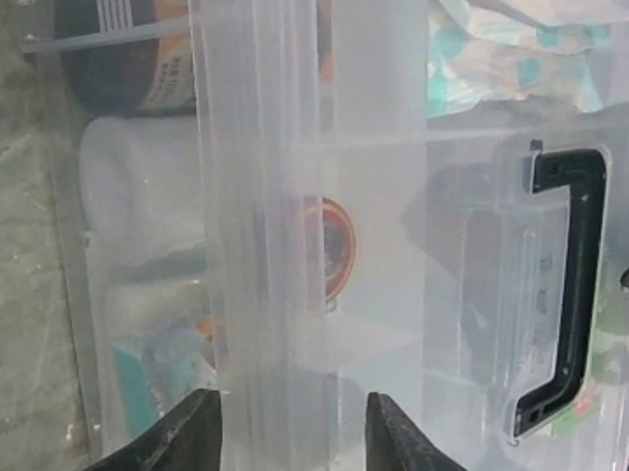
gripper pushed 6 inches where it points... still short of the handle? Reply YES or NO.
NO
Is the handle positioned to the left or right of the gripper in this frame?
right
